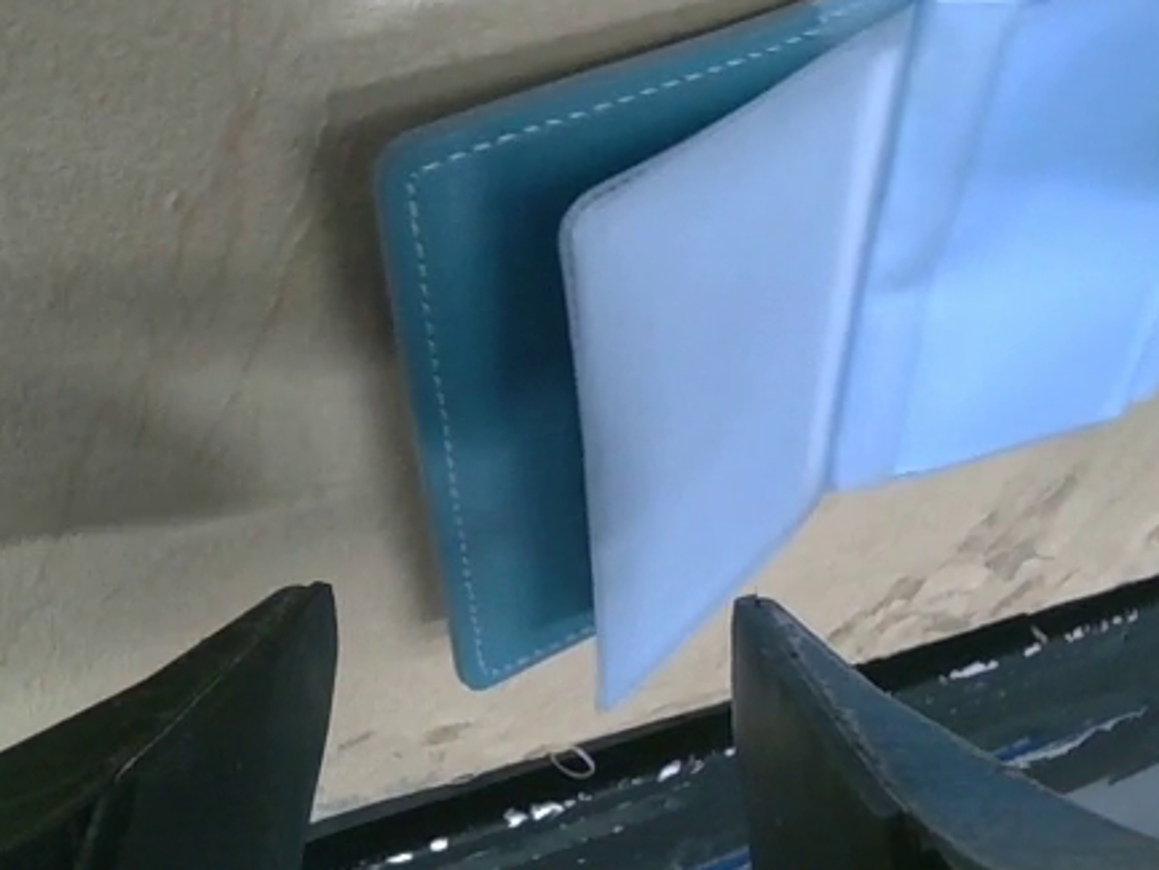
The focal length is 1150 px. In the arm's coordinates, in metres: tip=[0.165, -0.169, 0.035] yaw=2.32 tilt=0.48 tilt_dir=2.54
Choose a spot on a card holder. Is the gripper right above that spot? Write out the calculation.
Card holder: pixel (804, 255)
Where the gripper would land: (470, 516)
Gap right in the picture ≈ 0.051 m
Gap up in the picture ≈ 0.029 m
Picture right, in the arm's axes = (cos(yaw), sin(yaw)) = (cos(2.32), sin(2.32)) = (-0.681, 0.732)
Picture up, in the arm's axes = (-sin(yaw), cos(yaw)) = (-0.732, -0.681)
Move = gap right × picture right + gap up × picture up = 0.051 × (-0.681, 0.732) + 0.029 × (-0.732, -0.681) = (-0.056, 0.018) m
Goal = tip + move = (0.165, -0.169) + (-0.056, 0.018) = (0.109, -0.151) m
Distance to move = √((-0.056)² + 0.018²) = 0.059 m
Lined up (within 0.02 m)? 0.059 ≥ 0.02, so no
